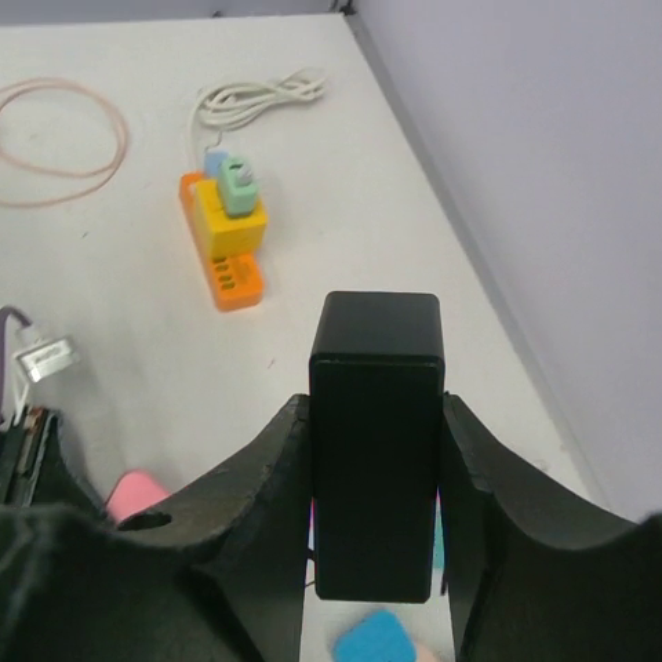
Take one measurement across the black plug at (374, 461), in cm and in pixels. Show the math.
Real size ≈ 8.0 cm
Opposite edges: (371, 600), (379, 293)
Apparent size = sqrt((379 - 371)^2 + (600 - 293)^2) = 307 px
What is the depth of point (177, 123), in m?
0.705
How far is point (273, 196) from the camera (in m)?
0.709
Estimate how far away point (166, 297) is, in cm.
62.0
